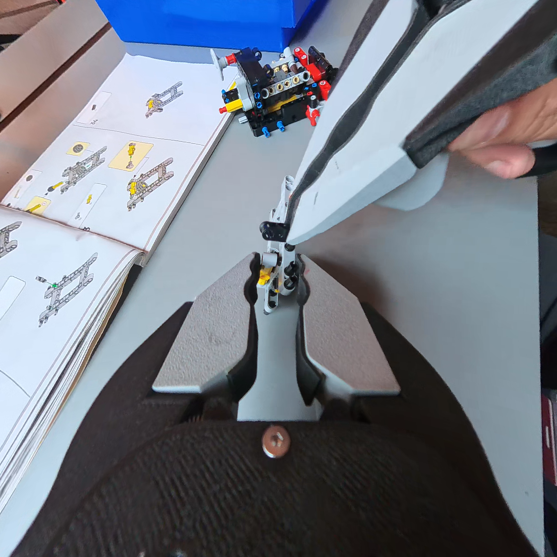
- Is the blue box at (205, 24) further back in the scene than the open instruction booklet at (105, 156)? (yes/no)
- Yes.
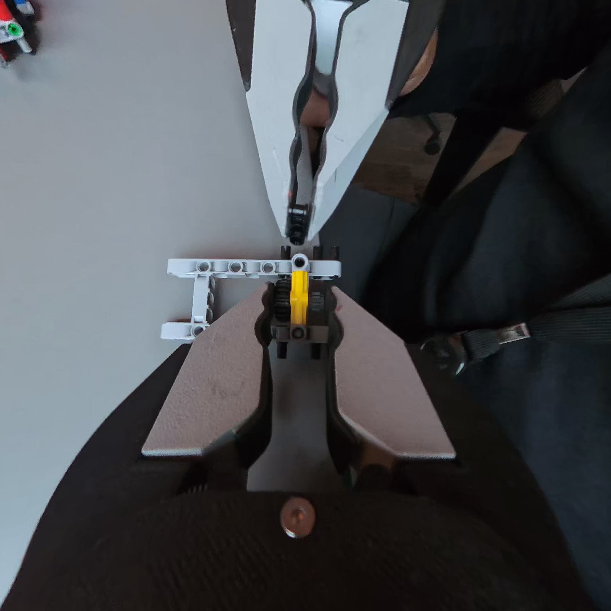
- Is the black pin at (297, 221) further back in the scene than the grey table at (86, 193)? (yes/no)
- No.
